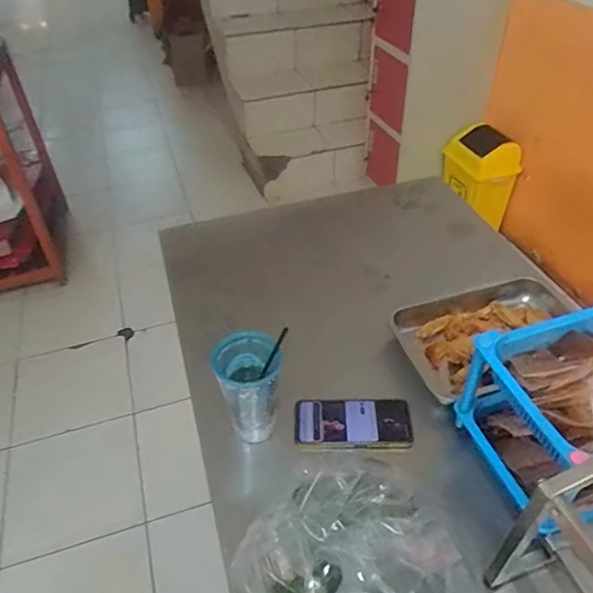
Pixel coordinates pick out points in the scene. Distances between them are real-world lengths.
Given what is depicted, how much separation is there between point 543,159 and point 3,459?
2.24 metres

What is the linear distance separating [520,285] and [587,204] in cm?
150.9

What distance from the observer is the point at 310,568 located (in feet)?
1.80

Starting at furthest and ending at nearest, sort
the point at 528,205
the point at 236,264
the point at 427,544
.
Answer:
the point at 528,205, the point at 236,264, the point at 427,544

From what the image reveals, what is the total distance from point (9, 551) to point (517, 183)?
2.23 metres

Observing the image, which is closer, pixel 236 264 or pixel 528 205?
pixel 236 264

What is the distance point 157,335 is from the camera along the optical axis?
1975 millimetres

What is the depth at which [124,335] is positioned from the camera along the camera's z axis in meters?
1.97

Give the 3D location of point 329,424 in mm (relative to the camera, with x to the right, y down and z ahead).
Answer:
(48, 188, 775)

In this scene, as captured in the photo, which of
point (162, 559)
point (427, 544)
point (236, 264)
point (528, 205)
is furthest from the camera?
point (528, 205)

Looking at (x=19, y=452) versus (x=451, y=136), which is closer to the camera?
(x=19, y=452)

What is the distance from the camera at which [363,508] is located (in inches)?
23.14

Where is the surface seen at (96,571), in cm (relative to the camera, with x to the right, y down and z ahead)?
(-54.9, 75.3, 144.1)

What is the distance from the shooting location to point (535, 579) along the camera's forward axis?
694mm

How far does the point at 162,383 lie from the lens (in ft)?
5.98

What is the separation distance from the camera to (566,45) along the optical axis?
1.96 metres

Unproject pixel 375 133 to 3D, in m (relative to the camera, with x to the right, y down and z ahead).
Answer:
(0.405, -0.833, 2.692)

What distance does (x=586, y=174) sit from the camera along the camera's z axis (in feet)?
6.95

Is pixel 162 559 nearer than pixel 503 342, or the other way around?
pixel 503 342

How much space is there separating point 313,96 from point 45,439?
6.595 ft

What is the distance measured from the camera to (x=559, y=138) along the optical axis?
6.833ft

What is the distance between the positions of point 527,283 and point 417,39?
60.92 inches

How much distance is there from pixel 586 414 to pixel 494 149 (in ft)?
6.15
